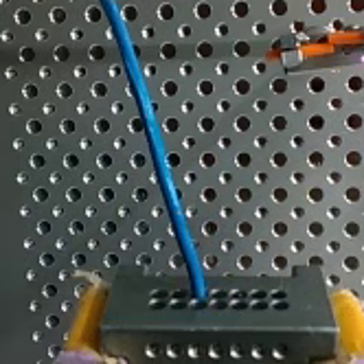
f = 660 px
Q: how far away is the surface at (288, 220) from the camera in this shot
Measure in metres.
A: 0.369 metres
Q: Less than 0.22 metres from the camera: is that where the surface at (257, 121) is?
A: no
